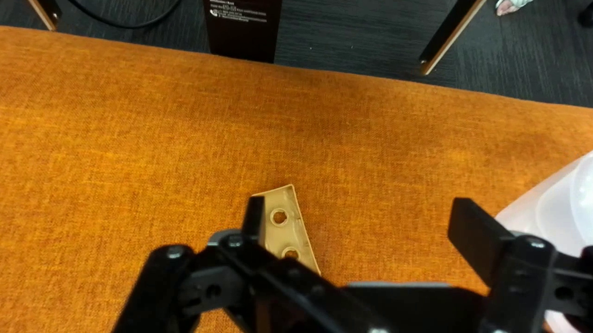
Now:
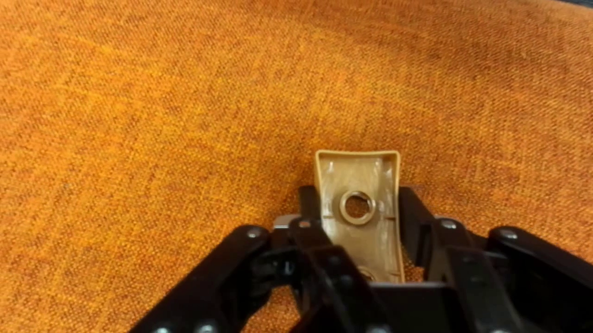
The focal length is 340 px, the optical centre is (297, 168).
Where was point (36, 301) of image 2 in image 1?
[100, 304]
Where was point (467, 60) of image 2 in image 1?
[318, 130]
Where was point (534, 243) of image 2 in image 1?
on the gripper
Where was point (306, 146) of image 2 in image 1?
[236, 192]
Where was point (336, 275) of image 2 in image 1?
on the gripper
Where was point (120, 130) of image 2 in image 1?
[127, 201]
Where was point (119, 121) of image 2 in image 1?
[126, 196]
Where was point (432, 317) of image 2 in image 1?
on the gripper
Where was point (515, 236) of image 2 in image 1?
on the gripper
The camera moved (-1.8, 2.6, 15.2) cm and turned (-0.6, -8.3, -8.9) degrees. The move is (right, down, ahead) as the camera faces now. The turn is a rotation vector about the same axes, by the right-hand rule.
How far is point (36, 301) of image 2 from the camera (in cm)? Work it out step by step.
Match in image 1: (100, 304)
Lens distortion: small
With the camera's turn undone = (100, 304) rotated by (0.6, 8.3, 8.9) degrees = (145, 264)
Parallax in x = 145 - 36 = 109 px
Pixels from centre = 145 - 297 = -152 px
Depth = (focal length × move right - pixels from centre × move ahead) / parallax = (340 × (-1.8) - (-152) × 15.2) / 109 = (-612 - (-2310.4)) / 109 = 1698.4 / 109 = 15.6 cm
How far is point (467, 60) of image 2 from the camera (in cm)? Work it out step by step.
Match in image 1: (318, 130)
Lens distortion: small
With the camera's turn undone = (318, 130) rotated by (0.6, 8.3, 8.9) degrees = (374, 133)
Parallax in x = 374 - 467 = -93 px
Pixels from centre = 374 - 297 = 77 px
Depth = (focal length × move right - pixels from centre × move ahead) / parallax = (340 × (-1.8) - 77 × 15.2) / (-93) = (-612 - 1170.4) / (-93) = -1782.4 / (-93) = 19.2 cm
